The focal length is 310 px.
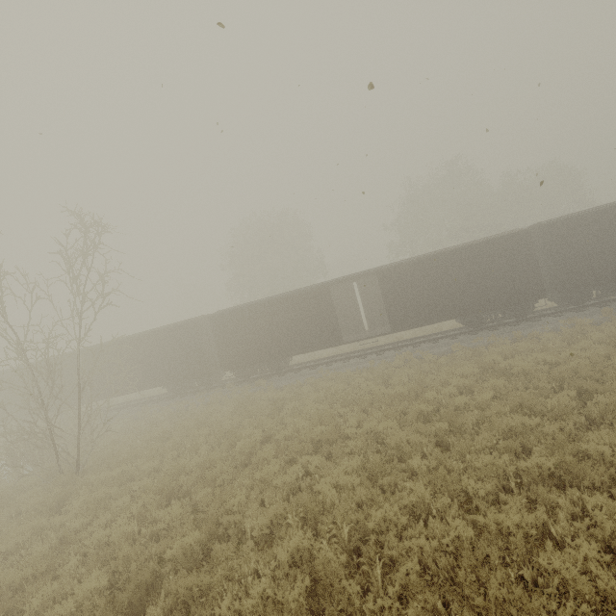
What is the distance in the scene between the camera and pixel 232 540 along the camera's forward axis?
244 inches

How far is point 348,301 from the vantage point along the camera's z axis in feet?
69.1

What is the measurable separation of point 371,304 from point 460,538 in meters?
16.6

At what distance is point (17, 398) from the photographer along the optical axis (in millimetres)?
22766

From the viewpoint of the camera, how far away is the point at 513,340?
15.0m

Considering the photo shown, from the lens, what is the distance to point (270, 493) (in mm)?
7375

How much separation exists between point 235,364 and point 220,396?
6.83ft

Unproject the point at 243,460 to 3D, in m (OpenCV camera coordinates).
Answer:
(-2.00, 4.77, 9.62)

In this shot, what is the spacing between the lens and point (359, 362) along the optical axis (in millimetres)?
17766

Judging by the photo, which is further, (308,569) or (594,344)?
(594,344)

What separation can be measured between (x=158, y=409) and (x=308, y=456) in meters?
15.2

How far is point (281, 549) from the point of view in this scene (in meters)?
5.18

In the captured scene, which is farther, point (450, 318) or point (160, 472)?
point (450, 318)

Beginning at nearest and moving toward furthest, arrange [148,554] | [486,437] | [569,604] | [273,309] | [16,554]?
[569,604]
[148,554]
[486,437]
[16,554]
[273,309]

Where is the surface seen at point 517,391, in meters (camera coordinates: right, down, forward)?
(6.24, 2.48, 9.18)

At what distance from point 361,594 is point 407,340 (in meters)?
16.3

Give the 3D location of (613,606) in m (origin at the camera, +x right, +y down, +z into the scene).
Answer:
(3.22, 3.15, 3.24)

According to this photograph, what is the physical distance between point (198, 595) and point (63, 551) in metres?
4.53

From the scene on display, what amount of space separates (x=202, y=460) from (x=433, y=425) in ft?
24.0

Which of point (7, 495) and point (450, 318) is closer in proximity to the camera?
point (7, 495)

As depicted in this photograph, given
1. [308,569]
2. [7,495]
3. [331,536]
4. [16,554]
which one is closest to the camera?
[308,569]

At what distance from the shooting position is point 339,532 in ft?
17.3
